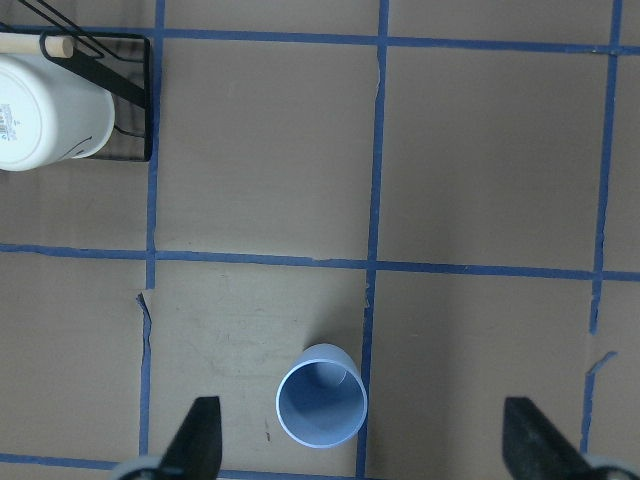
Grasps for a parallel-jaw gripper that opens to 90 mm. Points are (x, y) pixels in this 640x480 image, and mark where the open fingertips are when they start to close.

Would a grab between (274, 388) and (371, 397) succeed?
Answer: Yes

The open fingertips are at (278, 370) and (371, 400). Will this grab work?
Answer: Yes

